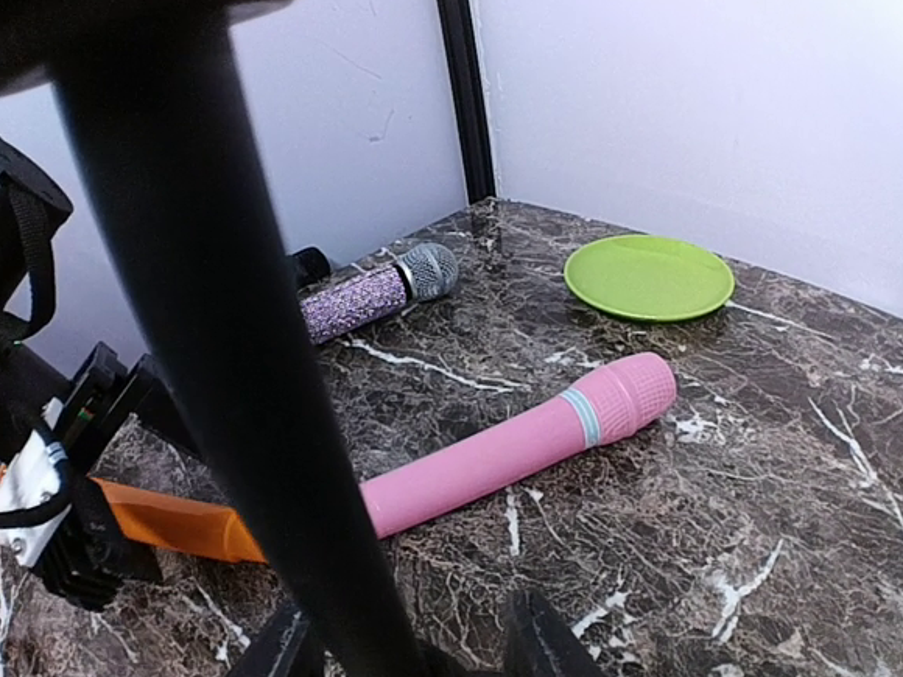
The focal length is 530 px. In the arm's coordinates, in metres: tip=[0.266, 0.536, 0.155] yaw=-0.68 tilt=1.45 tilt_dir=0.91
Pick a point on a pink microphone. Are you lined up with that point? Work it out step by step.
Pink microphone: at (505, 453)
Where the gripper would land if it went straight down: below the picture
Error right in the picture ≈ 0.032 m
Error up in the picture ≈ 0.149 m
Picture right, in the arm's axes = (cos(yaw), sin(yaw)) = (cos(-0.68), sin(-0.68)) = (0.778, -0.629)
Picture up, in the arm's axes = (-sin(yaw), cos(yaw)) = (0.629, 0.778)
Move = error right × picture right + error up × picture up = 0.032 × (0.778, -0.629) + 0.149 × (0.629, 0.778) = (0.119, 0.096) m
Goal = tip + move = (0.266, 0.536) + (0.119, 0.096) = (0.385, 0.632) m
Distance to move = √(0.119² + 0.096²) = 0.153 m
Lined up (within 0.02 m)? 0.153 ≥ 0.02, so no
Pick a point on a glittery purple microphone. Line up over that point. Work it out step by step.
Glittery purple microphone: at (365, 298)
Where the gripper would land if it went straight down: below the picture
Error right in the picture ≈ -0.057 m
Error up in the picture ≈ 0.337 m
Picture right, in the arm's axes = (cos(yaw), sin(yaw)) = (cos(-0.68), sin(-0.68)) = (0.778, -0.629)
Picture up, in the arm's axes = (-sin(yaw), cos(yaw)) = (0.629, 0.778)
Move = error right × picture right + error up × picture up = -0.057 × (0.778, -0.629) + 0.337 × (0.629, 0.778) = (0.168, 0.298) m
Goal = tip + move = (0.266, 0.536) + (0.168, 0.298) = (0.434, 0.834) m
Distance to move = √(0.168² + 0.298²) = 0.342 m
Lined up before the move (within 0.02 m)? 0.342 ≥ 0.02, so no
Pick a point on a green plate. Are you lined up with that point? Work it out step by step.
Green plate: at (650, 276)
Where the gripper would land if it went straight down: below the picture
Error right in the picture ≈ 0.193 m
Error up in the picture ≈ 0.350 m
Picture right, in the arm's axes = (cos(yaw), sin(yaw)) = (cos(-0.68), sin(-0.68)) = (0.778, -0.629)
Picture up, in the arm's axes = (-sin(yaw), cos(yaw)) = (0.629, 0.778)
Move = error right × picture right + error up × picture up = 0.193 × (0.778, -0.629) + 0.350 × (0.629, 0.778) = (0.370, 0.151) m
Goal = tip + move = (0.266, 0.536) + (0.370, 0.151) = (0.636, 0.687) m
Distance to move = √(0.370² + 0.151²) = 0.400 m
Lined up (within 0.02 m)? 0.400 ≥ 0.02, so no
